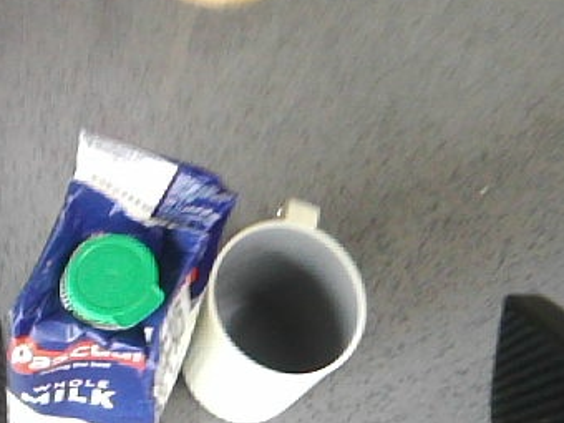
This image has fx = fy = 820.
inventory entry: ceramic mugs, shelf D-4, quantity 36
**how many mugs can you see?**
just one

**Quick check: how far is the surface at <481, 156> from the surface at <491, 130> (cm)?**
2.9

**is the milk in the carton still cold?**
i can't tell its temperature from a photo.

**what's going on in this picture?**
a blue milk carton with a green cap sits next to an empty-looking white mug on a dark grey speckled surface.

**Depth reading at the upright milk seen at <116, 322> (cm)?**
28.8

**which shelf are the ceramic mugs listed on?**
they're listed on shelf D-4.

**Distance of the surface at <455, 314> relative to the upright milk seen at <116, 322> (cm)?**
31.9

